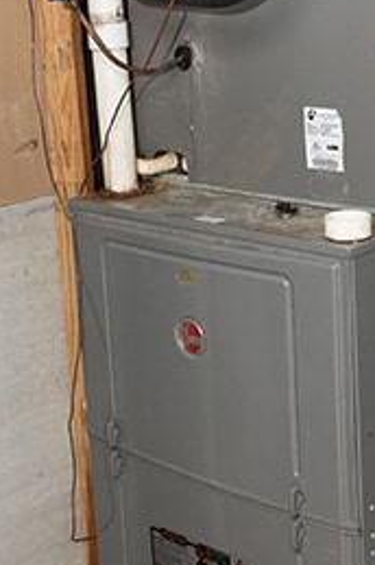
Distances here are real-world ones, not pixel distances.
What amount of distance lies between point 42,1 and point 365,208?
0.78 meters

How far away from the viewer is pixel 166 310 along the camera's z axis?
208 cm

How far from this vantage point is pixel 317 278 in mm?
1787

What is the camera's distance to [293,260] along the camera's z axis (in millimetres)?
1816

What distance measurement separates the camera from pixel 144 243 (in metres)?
2.08

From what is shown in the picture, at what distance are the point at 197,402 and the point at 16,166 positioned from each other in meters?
0.60

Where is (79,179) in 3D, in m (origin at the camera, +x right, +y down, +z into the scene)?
(-0.22, -0.21, 2.32)

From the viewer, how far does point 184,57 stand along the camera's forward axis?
6.98 feet

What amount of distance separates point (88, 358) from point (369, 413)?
678 mm

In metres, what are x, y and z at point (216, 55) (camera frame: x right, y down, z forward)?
(0.05, -0.42, 2.08)

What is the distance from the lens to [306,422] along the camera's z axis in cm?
189

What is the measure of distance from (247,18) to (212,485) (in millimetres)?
846

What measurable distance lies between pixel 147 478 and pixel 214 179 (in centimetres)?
59

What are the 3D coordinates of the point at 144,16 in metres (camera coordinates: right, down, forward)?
(-0.09, -0.53, 2.21)

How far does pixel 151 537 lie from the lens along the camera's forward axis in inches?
89.8

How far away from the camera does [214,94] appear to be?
211 cm

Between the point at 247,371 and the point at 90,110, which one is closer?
the point at 247,371

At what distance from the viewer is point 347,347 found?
1791mm

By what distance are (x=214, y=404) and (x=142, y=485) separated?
1.04 ft

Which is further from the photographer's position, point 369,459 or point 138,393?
point 138,393

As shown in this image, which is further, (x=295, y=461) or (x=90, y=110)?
(x=90, y=110)
